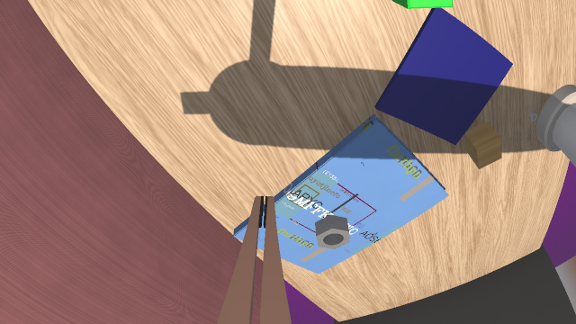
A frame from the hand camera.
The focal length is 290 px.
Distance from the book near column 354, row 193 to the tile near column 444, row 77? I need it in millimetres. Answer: 153 mm
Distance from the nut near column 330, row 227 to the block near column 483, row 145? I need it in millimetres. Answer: 188 mm
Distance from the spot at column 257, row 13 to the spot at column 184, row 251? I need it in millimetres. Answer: 502 mm
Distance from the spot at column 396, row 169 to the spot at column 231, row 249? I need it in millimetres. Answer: 546 mm
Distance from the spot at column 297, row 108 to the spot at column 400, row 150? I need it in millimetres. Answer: 110 mm
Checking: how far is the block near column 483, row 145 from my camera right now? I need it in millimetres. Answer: I'd estimate 248 mm.
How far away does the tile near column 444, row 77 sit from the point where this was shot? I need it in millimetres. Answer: It's about 229 mm away.
